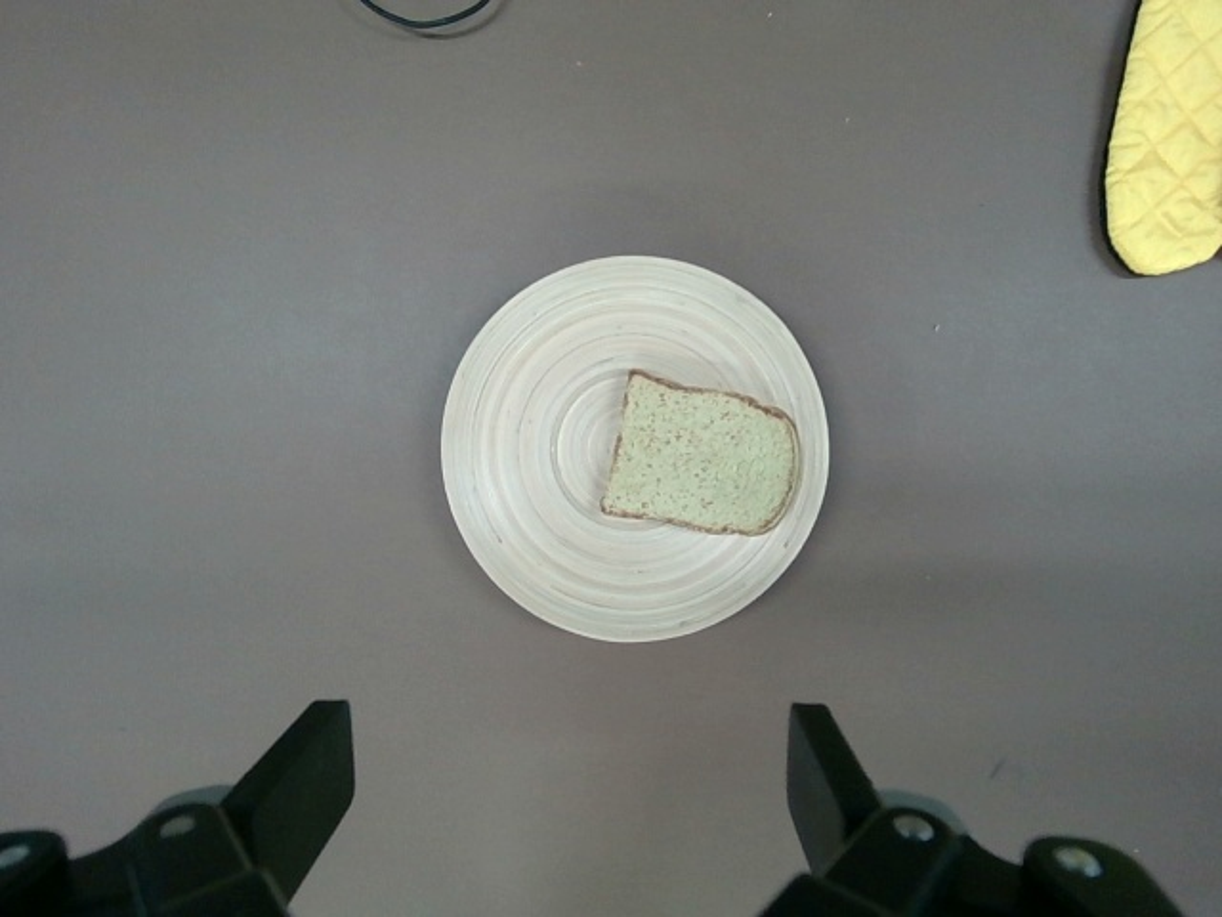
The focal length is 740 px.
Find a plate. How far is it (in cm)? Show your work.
Position in the image: (537, 392)
Edge pixels: (442, 448), (827, 448)
Size in the image = 827 − 442 = 385 px
Real size ≈ 30.3 cm
Distance = focal length × real size / size in the image = 740 × 30.3 / 385 = 58.2 cm
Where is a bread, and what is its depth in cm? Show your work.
Position in the image: (707, 459)
Edge pixels: (616, 440), (797, 479)
Size in the image = √((797 − 616)² + (479 − 440)²) = 185 px
Real size ≈ 14.4 cm
Distance = focal length × real size / size in the image = 740 × 14.4 / 185 = 57.6 cm
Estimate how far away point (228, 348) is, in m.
0.62
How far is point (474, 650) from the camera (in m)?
0.64
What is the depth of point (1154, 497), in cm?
60.5
